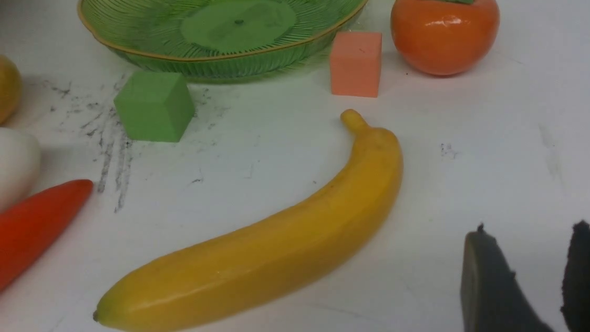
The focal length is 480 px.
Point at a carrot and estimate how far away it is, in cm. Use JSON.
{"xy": [35, 220], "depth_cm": 25.4}
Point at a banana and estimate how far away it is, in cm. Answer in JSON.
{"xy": [220, 277], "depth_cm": 21.5}
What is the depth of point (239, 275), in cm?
21.6
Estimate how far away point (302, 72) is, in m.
0.38
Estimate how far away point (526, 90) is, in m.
0.35
